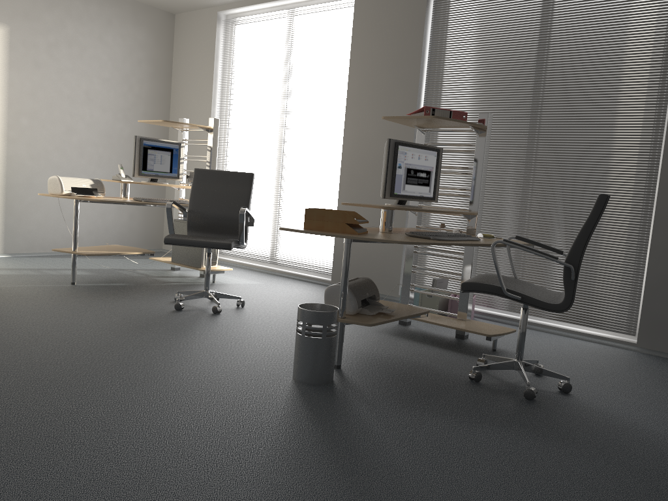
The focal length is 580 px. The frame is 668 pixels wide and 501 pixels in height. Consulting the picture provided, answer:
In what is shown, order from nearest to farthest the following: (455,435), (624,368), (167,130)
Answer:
(455,435) < (624,368) < (167,130)

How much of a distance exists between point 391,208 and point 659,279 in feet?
6.82

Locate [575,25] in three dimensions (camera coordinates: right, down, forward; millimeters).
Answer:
(1841, -1712, 4407)

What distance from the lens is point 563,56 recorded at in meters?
4.47

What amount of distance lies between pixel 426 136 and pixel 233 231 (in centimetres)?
165

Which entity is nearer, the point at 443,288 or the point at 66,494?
the point at 66,494

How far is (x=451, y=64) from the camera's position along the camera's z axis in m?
5.04

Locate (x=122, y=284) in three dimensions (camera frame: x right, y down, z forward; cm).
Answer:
(-183, 30, 501)

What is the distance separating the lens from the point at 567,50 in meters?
4.45

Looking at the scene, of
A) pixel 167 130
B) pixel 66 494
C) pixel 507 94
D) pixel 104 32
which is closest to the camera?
pixel 66 494

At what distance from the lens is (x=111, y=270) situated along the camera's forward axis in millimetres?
5705

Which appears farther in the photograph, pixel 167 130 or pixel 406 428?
pixel 167 130

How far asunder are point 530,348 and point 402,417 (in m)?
1.80

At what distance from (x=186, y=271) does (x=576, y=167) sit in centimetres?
386

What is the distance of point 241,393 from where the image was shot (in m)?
2.65

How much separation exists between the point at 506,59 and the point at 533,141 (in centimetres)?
73

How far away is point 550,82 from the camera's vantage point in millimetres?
4536

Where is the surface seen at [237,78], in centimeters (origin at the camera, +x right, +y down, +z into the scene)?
(-113, -200, 673)

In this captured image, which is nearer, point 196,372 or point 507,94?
point 196,372

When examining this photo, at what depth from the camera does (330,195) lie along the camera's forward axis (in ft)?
19.9

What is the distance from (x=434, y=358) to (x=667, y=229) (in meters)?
1.95

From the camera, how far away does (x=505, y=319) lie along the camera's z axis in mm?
4730

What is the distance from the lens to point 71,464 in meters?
1.88
